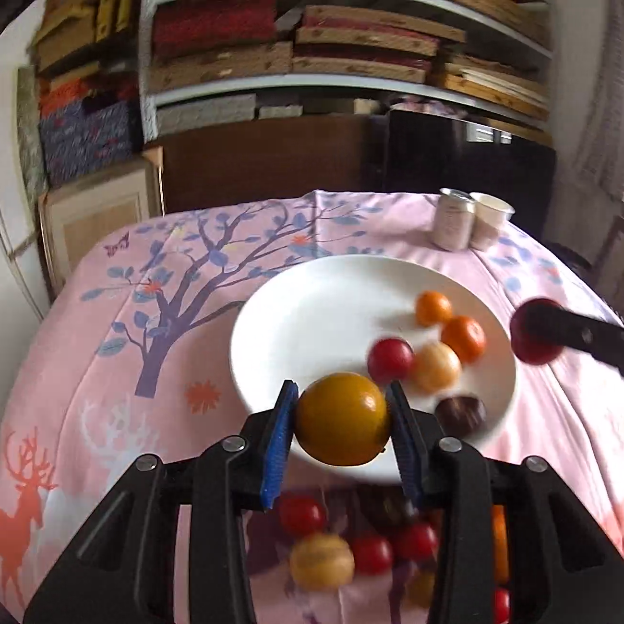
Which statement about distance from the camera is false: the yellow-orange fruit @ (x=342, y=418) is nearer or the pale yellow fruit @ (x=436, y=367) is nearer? The pale yellow fruit is nearer
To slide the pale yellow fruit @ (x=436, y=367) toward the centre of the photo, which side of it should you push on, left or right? Right
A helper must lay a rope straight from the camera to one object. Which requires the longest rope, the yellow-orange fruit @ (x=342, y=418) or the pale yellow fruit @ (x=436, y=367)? The pale yellow fruit
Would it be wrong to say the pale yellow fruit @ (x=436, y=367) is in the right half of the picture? No
